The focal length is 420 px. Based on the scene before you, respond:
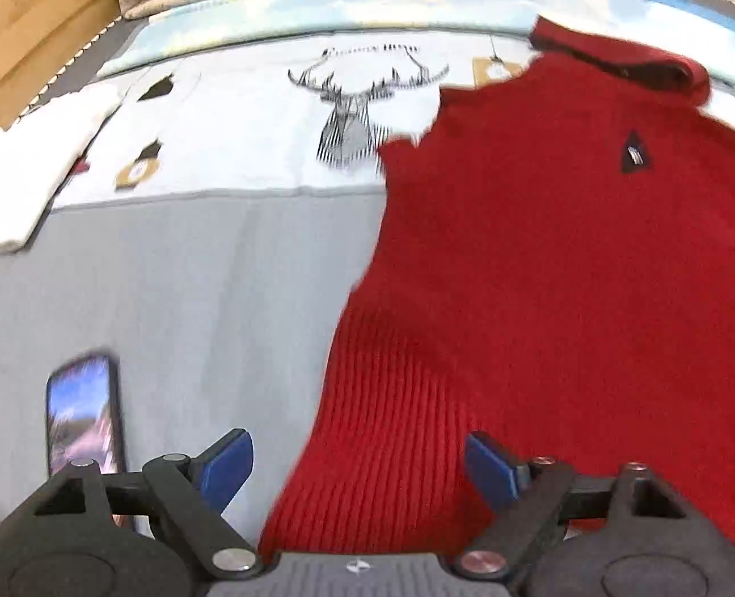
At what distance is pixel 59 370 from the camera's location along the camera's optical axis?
11.10 inches

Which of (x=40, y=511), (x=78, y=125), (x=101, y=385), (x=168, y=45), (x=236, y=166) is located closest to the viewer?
(x=40, y=511)

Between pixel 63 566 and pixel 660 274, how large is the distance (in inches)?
13.68

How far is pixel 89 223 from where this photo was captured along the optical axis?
0.371 metres

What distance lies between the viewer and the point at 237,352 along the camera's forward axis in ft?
0.910

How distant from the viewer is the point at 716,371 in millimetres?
209

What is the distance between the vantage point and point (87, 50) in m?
0.683

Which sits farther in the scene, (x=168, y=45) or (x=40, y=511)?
(x=168, y=45)

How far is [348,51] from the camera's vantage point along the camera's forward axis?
468 mm

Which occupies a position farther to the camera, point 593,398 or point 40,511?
point 593,398

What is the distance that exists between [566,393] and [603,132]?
27.4 centimetres

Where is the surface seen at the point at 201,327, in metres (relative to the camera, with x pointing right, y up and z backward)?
(-0.122, -0.020, -0.291)

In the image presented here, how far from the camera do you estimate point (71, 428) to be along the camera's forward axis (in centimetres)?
25.3

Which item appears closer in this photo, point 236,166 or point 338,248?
point 338,248

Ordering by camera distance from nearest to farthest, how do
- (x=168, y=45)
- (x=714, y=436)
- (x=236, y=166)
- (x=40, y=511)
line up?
(x=40, y=511), (x=714, y=436), (x=236, y=166), (x=168, y=45)

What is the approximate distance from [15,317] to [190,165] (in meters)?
0.248

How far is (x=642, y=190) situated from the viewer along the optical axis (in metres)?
0.298

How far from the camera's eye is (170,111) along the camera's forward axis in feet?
1.489

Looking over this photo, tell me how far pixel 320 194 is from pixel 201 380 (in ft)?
0.576

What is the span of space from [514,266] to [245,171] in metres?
0.254

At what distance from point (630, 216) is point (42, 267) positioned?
563 mm

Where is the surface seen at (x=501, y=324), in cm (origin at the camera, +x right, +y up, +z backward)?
(7.7, -1.4, -23.4)

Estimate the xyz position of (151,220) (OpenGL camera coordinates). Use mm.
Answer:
(-203, 77, -356)
